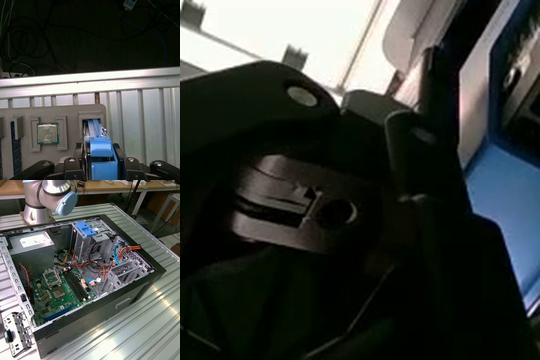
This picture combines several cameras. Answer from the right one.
Operator: Which of the spot at pixel x=513, y=174 and the spot at pixel x=456, y=102 is the camera farther from? Reply in plain English.
Robot: Between the spot at pixel x=513, y=174 and the spot at pixel x=456, y=102, the greater distance from the camera belongs to the spot at pixel x=456, y=102.
Operator: Find the distance between the spot at pixel x=527, y=258 and the spot at pixel x=456, y=102. Reply in plain English.
Robot: Measured point to point, the spot at pixel x=527, y=258 and the spot at pixel x=456, y=102 are 33 millimeters apart.
Operator: What is the true 3D distance from the spot at pixel x=513, y=174 to the spot at pixel x=332, y=192? Reply in plain English.
Robot: The 3D distance between the spot at pixel x=513, y=174 and the spot at pixel x=332, y=192 comes to 28 millimeters.
Operator: I'd like the distance from the camera to the spot at pixel x=527, y=258. Reply in plain English.
Robot: The spot at pixel x=527, y=258 appears at a camera distance of 116 millimeters.
Operator: Say how far the spot at pixel x=497, y=24 is from the spot at pixel x=365, y=346. Reply in plain English.
Robot: Between the spot at pixel x=497, y=24 and the spot at pixel x=365, y=346, the distance is 84 millimeters.
Operator: Need depth of the spot at pixel x=365, y=346 from the camera. Reply in plain English.
Robot: The camera depth at the spot at pixel x=365, y=346 is 83 millimeters.
Operator: Estimate the distance between the camera and the spot at pixel x=515, y=4. Reply in plain English.
Robot: The camera's distance to the spot at pixel x=515, y=4 comes out to 138 millimeters.
Operator: Distance of the spot at pixel x=497, y=24 from the lens? Reply in plain English.
Robot: In camera coordinates, the spot at pixel x=497, y=24 has a depth of 144 millimeters.
